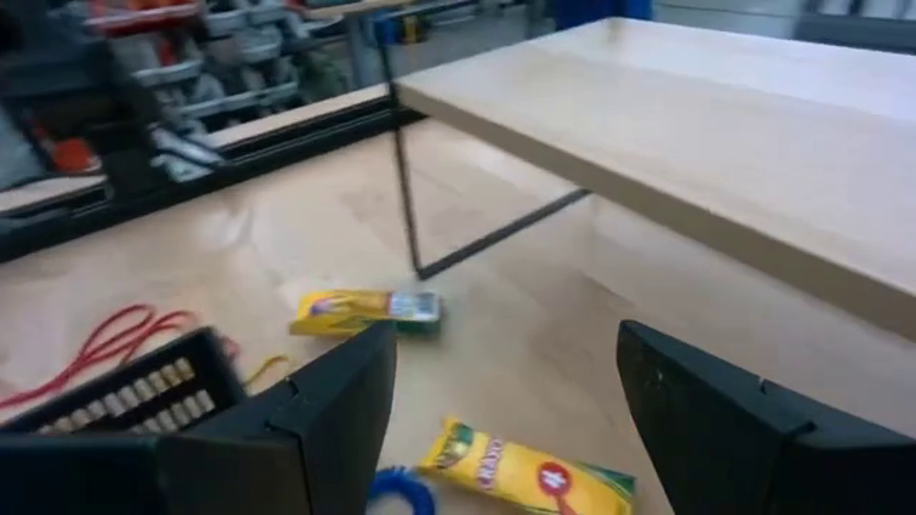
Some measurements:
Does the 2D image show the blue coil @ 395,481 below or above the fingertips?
Below
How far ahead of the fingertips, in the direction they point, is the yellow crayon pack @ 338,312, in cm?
16.9
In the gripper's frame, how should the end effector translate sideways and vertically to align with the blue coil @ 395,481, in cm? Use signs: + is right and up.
(-4.2, -12.5)
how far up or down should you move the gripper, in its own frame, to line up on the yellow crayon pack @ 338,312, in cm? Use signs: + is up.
-8.0
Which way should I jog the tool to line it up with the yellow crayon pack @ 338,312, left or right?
left
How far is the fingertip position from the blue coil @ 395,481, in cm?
15.3
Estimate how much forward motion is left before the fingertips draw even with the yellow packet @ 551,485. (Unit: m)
0.057
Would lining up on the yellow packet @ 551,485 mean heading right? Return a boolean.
True
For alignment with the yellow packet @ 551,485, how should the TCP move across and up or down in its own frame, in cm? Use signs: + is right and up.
(2.9, -10.7)
